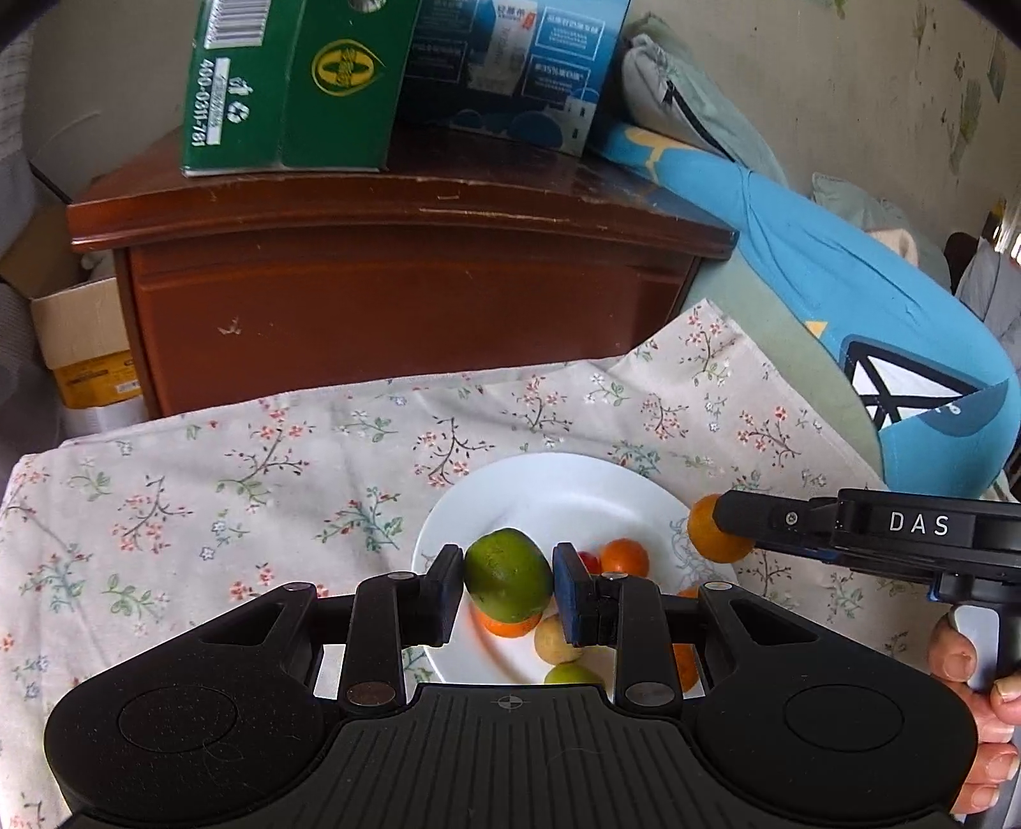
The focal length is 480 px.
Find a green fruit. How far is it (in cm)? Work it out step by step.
Pixel: (508, 577)
Endpoints: (483, 536), (531, 616)
Size in pixels = √((531 - 483)² + (616 - 536)²) = 93 px
Real size ≈ 3.0 cm
Distance = focal length × real size / size in pixels = 480 × 3.0 / 93 = 15.5 cm
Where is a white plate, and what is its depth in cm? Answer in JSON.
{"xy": [586, 502], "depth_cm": 31.1}
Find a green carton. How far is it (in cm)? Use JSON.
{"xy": [292, 85], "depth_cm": 16.5}
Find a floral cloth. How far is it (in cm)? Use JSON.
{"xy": [136, 534], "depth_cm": 21.1}
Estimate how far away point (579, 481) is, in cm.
31.7
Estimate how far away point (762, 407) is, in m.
0.35
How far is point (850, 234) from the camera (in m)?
0.27
